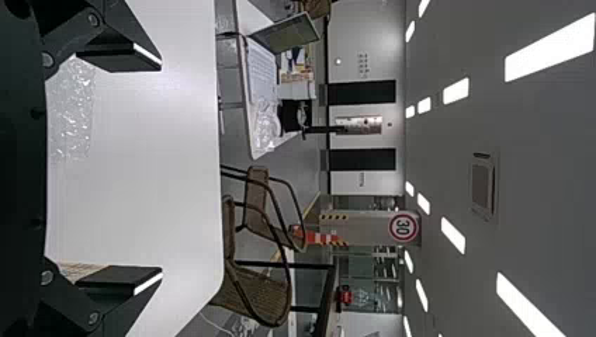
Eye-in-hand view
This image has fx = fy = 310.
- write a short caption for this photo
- sideways view of a robotics workspace
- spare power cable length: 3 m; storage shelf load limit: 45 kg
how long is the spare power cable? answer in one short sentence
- the spare power cable is 3 m long.
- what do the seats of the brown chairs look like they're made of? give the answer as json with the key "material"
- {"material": "woven wicker or rattan"}
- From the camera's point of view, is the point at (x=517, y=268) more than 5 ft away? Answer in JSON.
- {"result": true}
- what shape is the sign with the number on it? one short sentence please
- the sign is round.
